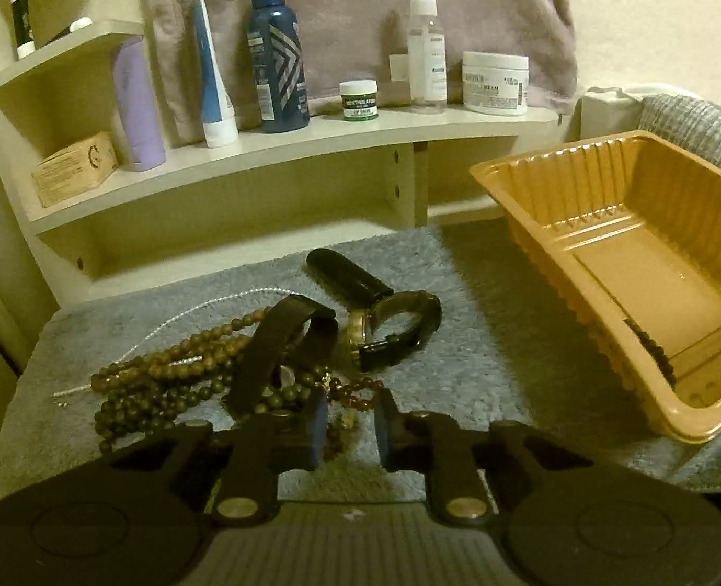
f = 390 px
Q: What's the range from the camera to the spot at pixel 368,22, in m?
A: 0.274 metres.
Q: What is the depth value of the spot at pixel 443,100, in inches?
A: 11.5 inches.
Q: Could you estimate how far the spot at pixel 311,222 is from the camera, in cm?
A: 36.0 centimetres.
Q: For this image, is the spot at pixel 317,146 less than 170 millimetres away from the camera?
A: Nope.
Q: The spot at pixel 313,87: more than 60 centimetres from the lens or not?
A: Nope.
